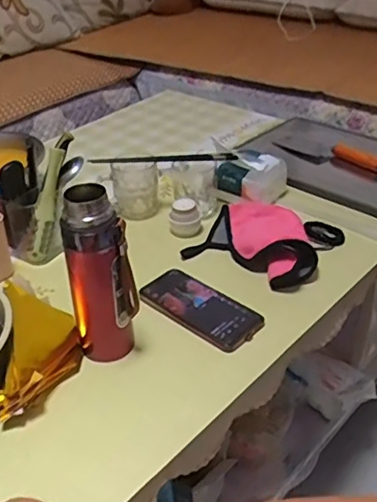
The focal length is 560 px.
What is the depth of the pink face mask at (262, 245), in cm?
84.2
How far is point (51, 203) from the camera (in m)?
0.833
